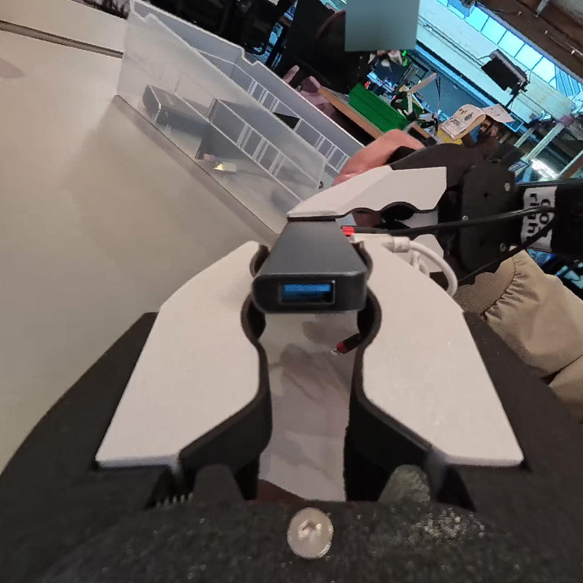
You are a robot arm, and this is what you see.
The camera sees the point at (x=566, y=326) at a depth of 35.2 centimetres.
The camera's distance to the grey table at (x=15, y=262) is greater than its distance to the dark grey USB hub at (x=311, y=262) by 12.4 centimetres.
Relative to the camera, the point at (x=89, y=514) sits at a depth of 5.8 centimetres.
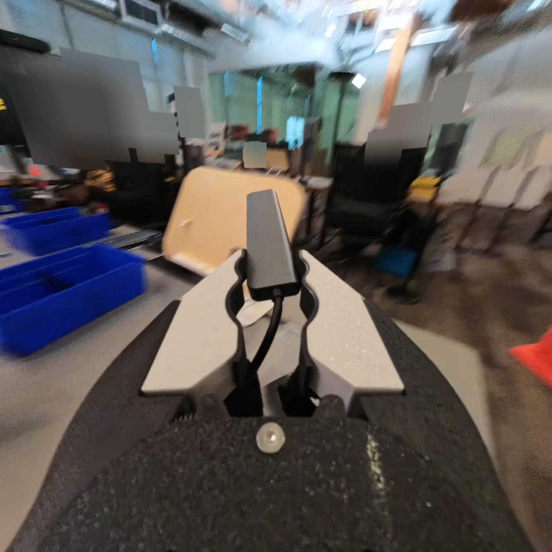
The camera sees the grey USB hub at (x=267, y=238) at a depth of 14.7 centimetres.
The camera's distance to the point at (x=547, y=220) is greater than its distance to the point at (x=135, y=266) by 243.8 centimetres.
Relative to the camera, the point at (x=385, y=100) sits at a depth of 395.3 centimetres.
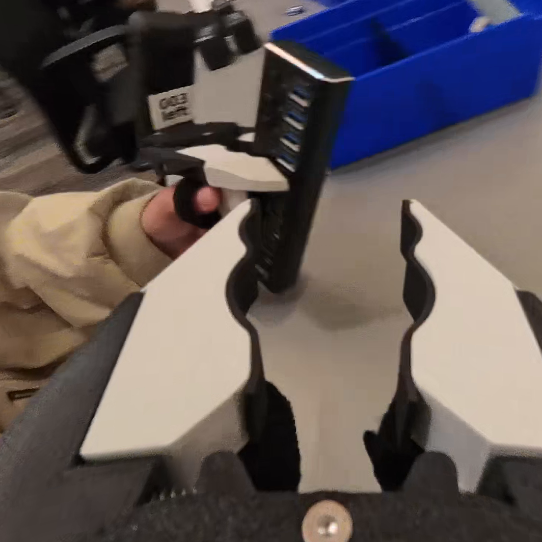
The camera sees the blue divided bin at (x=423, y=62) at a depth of 36.9 centimetres.
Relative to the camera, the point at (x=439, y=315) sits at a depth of 8.1 centimetres.
